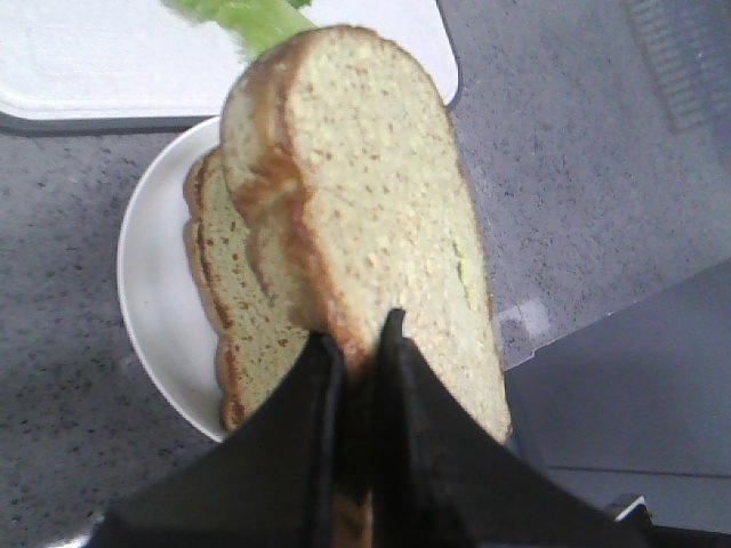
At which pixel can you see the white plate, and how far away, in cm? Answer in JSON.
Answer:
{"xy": [154, 275], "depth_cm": 26.0}

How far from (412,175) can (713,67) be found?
0.69m

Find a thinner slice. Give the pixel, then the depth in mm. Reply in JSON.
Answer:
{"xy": [234, 314], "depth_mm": 244}

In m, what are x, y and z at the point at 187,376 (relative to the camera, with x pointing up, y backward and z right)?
(-0.058, -0.255, -0.081)

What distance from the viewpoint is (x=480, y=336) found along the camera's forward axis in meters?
0.16

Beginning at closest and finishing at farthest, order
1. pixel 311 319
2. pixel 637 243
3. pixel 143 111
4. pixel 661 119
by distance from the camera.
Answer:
pixel 311 319
pixel 143 111
pixel 637 243
pixel 661 119

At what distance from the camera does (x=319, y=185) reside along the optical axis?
0.365 feet

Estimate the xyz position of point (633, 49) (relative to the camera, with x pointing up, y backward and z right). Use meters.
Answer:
(0.204, -0.579, 0.274)

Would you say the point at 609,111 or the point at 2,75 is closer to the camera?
the point at 2,75

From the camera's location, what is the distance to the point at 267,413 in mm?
85

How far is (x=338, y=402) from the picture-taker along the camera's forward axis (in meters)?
0.10

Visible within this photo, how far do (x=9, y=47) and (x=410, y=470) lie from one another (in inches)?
10.66

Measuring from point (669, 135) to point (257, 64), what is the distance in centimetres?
56.8

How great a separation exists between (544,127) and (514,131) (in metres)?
0.04

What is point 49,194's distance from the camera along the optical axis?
9.95 inches

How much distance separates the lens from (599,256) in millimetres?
456

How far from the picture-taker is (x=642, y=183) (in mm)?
521

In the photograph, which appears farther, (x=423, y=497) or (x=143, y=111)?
(x=143, y=111)

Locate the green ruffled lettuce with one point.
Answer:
(246, 17)

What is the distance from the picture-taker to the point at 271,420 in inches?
3.26
